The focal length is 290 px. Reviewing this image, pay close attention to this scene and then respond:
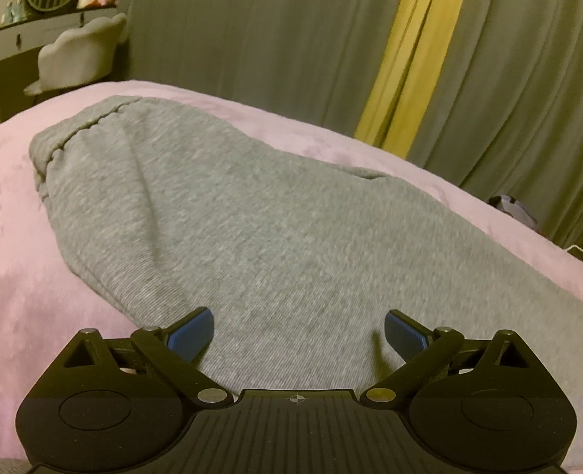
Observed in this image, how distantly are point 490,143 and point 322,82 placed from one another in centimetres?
69.5

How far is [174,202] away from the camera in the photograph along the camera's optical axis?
8.23 inches

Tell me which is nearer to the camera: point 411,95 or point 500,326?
point 500,326

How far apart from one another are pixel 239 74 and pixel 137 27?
0.62m

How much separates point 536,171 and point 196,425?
4.495 ft

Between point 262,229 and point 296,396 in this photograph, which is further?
point 262,229

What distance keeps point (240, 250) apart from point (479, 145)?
110.2 cm

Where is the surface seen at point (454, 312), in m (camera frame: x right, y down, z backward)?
(0.110, 0.051, -0.166)

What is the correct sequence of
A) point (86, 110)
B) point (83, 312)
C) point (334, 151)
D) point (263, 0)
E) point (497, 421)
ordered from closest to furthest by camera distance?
point (497, 421), point (83, 312), point (86, 110), point (334, 151), point (263, 0)

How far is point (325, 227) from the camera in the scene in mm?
218

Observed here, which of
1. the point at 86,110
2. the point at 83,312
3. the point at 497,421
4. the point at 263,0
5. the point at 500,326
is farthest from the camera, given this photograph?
the point at 263,0

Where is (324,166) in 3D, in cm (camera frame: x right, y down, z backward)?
(3.2, -7.0, -27.5)

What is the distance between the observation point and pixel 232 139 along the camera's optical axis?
0.27 meters

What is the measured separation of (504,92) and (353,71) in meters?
0.59

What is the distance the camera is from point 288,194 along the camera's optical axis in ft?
0.79

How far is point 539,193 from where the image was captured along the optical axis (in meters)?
0.90

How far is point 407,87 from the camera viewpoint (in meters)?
0.87

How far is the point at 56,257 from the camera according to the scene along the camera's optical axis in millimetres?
149

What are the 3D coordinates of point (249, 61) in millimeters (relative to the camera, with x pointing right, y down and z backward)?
(-168, -679, -953)

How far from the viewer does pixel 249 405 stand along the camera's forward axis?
0.06 m

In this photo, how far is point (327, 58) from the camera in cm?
88.0

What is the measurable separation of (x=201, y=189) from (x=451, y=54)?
999 millimetres

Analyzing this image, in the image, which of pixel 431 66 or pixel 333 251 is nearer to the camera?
pixel 333 251
